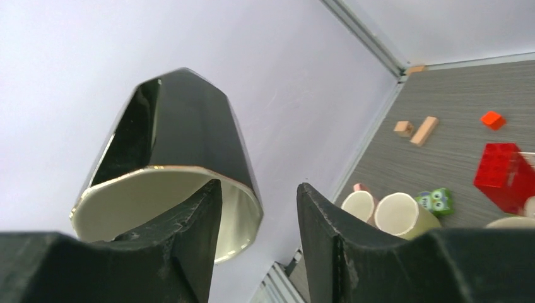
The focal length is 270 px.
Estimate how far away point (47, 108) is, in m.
0.58
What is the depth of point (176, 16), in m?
0.63
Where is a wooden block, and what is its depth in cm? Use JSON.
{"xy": [429, 123], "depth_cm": 64.3}
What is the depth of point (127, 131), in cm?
12.0
